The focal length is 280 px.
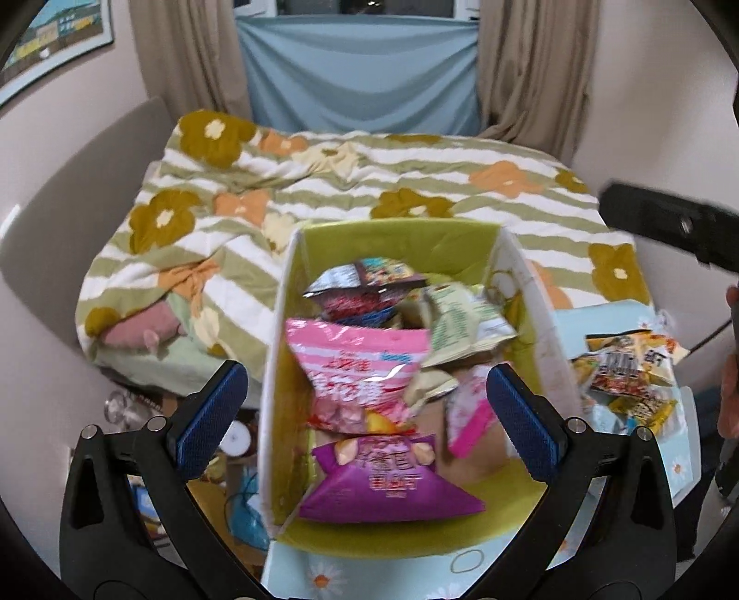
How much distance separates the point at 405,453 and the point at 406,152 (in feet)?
3.292

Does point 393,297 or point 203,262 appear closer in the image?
point 393,297

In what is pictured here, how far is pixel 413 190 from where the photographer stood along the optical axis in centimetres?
86.0

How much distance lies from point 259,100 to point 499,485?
1639mm

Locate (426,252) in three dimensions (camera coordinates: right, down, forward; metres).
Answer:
(0.071, -0.039, 0.342)

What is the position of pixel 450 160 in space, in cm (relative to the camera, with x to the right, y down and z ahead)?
(30.1, -45.6, 95.1)

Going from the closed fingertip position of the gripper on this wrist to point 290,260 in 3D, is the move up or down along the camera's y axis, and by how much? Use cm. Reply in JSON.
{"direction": "up", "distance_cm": 5.8}

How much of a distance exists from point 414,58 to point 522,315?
1357 millimetres

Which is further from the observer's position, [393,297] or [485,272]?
[485,272]

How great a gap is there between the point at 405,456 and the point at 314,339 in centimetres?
12.3

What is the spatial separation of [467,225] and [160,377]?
82.6 cm

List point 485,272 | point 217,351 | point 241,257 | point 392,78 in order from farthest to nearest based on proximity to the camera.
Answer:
point 392,78, point 241,257, point 217,351, point 485,272

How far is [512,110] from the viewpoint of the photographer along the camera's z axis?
983mm

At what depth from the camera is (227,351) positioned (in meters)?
0.515

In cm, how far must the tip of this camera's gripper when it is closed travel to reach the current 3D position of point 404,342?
10.2

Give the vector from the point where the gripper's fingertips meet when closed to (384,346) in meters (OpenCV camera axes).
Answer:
(0.014, 0.017, 0.097)

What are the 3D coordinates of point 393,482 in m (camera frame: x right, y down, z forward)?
(0.019, 0.149, 0.175)

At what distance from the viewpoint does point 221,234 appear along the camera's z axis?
2.177ft

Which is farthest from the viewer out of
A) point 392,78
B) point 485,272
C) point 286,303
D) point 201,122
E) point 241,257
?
point 392,78

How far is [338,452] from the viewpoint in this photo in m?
0.214

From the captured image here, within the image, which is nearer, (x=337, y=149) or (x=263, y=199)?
(x=263, y=199)

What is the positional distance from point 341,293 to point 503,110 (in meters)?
1.289

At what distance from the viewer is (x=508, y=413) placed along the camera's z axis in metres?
0.085

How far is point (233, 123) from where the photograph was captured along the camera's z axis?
2.674ft

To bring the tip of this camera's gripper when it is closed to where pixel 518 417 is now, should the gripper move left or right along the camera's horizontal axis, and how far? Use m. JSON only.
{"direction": "right", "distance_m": 0.051}

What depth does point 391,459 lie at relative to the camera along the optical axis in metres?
0.190

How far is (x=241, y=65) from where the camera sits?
884mm
